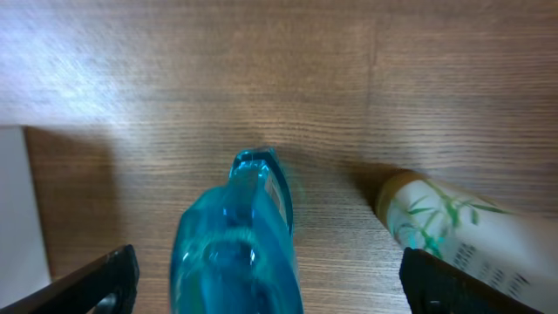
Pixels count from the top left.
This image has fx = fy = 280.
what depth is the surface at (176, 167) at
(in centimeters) 20
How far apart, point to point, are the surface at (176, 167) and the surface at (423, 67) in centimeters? 19
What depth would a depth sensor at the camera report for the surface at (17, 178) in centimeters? 19
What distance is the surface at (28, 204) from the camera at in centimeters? 20
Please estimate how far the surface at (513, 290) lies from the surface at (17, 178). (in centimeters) 28
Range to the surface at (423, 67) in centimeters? 19
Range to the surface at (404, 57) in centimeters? 19
